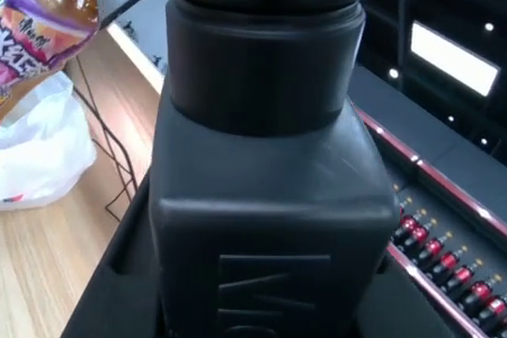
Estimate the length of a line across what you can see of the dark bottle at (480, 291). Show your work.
Actual span ≈ 23.7 cm
Endpoints: (462, 310), (497, 275)
Span in the image = sqrt((497 - 462)^2 + (310 - 275)^2) = 49 px
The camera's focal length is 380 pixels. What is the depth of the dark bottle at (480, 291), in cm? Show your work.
Distance = focal length * actual span / span in the image = 380 * 23.7 / 49 = 183.8 cm
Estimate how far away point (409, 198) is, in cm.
204.1
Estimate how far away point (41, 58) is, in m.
0.282
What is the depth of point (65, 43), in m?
0.286
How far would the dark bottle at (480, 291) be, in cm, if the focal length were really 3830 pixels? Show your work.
Distance = focal length * actual span / span in the image = 3830 * 23.7 / 49 = 1852.5 cm
